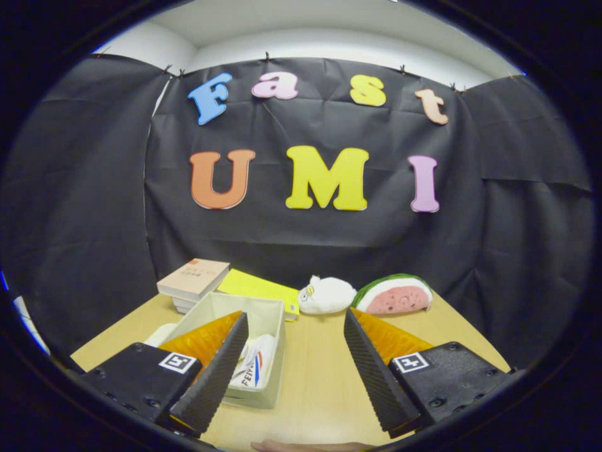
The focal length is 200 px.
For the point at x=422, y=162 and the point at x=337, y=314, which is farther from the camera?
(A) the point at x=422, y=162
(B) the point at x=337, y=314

A

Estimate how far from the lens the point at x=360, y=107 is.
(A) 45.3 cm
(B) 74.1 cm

B

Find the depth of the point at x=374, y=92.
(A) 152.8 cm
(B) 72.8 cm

B

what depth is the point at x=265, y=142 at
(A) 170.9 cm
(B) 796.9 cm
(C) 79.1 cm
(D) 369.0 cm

C

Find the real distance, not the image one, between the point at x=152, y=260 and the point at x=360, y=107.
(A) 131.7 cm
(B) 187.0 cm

A

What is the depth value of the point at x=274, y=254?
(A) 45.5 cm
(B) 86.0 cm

B

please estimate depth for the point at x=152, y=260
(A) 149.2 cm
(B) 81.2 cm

B

